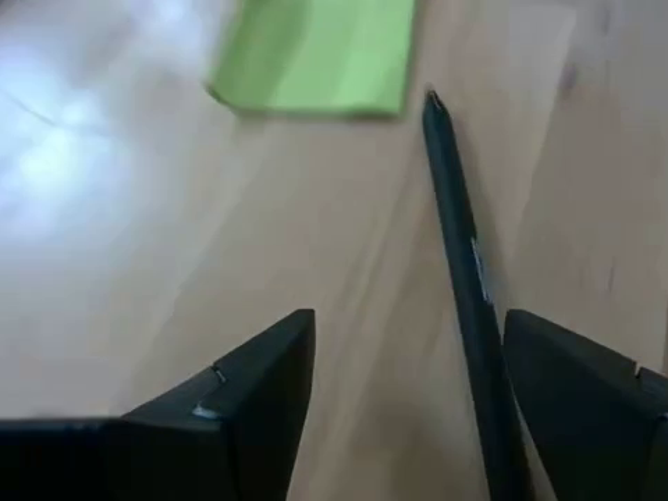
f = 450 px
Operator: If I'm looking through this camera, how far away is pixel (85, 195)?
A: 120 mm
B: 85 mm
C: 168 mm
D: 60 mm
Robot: C: 168 mm
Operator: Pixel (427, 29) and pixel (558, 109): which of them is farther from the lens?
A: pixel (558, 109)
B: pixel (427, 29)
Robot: B: pixel (427, 29)
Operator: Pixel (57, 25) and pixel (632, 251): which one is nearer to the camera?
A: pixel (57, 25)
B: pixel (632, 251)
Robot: B: pixel (632, 251)
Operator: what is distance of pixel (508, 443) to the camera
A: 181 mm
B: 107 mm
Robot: B: 107 mm
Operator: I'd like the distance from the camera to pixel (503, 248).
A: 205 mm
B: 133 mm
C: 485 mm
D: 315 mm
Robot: B: 133 mm
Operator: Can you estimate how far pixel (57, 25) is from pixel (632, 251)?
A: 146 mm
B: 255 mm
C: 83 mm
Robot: B: 255 mm
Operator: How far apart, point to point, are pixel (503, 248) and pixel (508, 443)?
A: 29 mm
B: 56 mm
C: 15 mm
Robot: B: 56 mm
